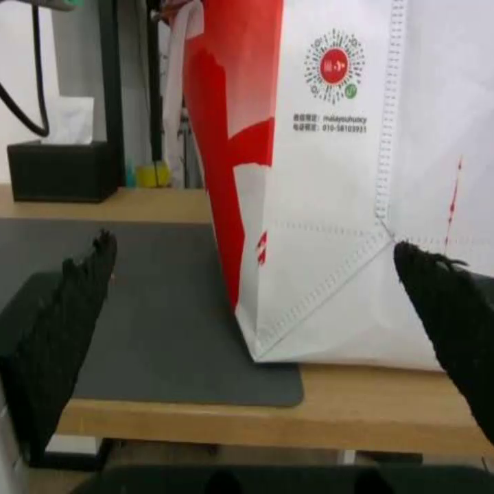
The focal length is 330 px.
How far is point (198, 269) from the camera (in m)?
0.487
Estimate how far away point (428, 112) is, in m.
0.254
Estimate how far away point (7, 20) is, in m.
0.800
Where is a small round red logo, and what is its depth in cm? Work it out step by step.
Location: (335, 66)
Endpoints: (320, 66), (348, 66)
Span in the image = 348 − 320 = 28 px
True span ≈ 2.2 cm
Depth = focal length × true span / span in the image = 330 × 2.2 / 28 = 25.9 cm
